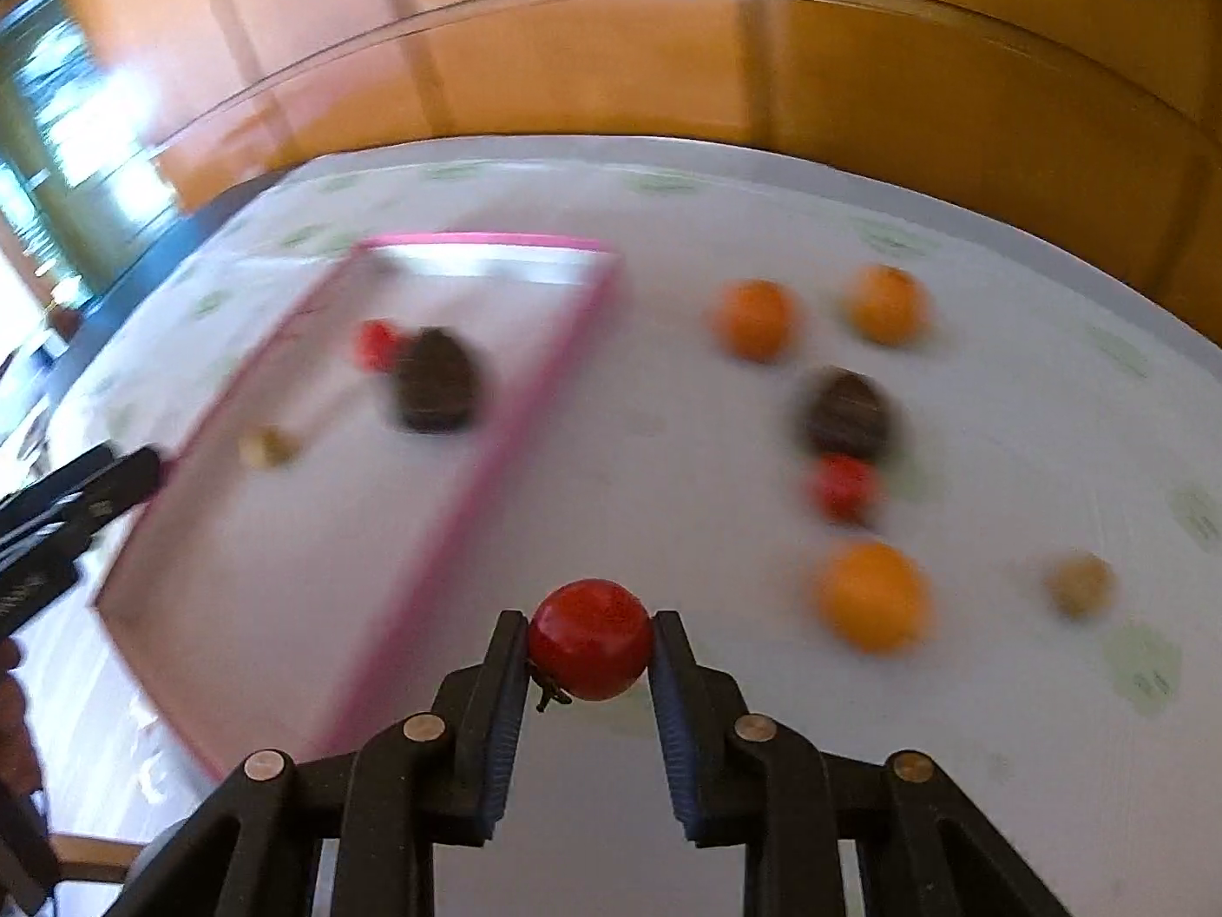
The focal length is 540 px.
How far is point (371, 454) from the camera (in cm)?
24.3
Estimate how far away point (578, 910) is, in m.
0.131
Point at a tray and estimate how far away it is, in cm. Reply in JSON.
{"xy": [460, 520], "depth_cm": 20.2}
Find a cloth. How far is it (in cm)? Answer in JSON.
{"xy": [988, 746], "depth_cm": 13.3}
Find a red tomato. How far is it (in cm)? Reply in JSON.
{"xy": [589, 640], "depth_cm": 10.6}
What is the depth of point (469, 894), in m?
0.137
